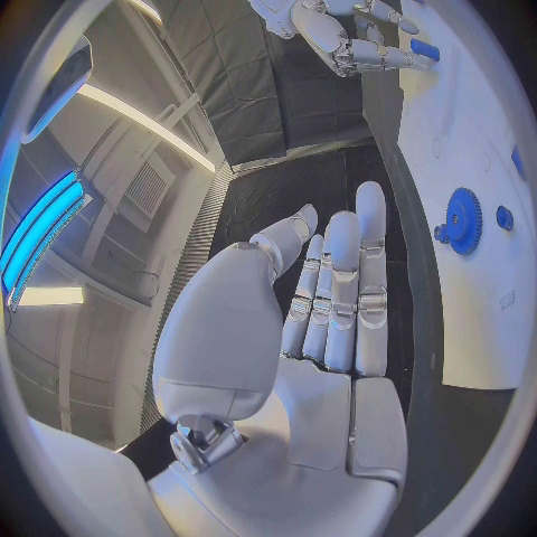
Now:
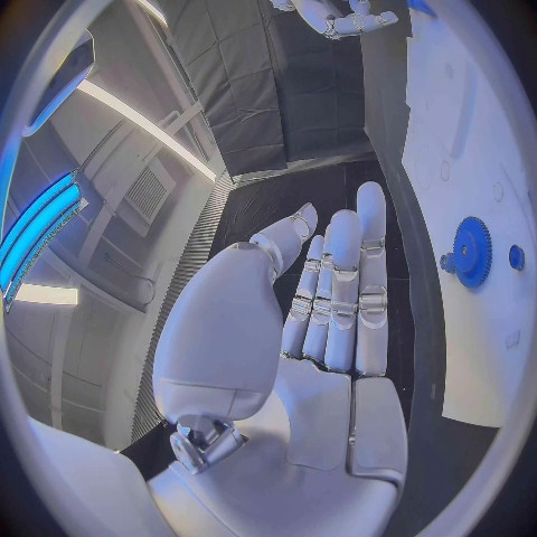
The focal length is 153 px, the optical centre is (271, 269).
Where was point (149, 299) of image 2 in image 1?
[153, 292]
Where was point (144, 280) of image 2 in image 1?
[148, 274]
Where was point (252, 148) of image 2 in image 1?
[251, 137]
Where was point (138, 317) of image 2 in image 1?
[143, 311]
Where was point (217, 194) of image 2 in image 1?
[217, 185]
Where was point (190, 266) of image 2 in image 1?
[193, 258]
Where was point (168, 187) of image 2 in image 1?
[168, 181]
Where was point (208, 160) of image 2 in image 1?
[207, 151]
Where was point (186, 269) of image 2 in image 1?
[189, 260]
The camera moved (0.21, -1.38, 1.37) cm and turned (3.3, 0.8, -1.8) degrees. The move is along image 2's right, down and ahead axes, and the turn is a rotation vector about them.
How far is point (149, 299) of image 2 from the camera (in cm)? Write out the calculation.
Match in image 1: (153, 292)
Lens distortion: too large to triangulate
Estimated depth ≈ 119.7 cm
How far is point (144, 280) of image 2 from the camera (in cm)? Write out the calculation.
Match in image 1: (148, 274)
Lens distortion: too large to triangulate
Estimated depth ≈ 131.7 cm
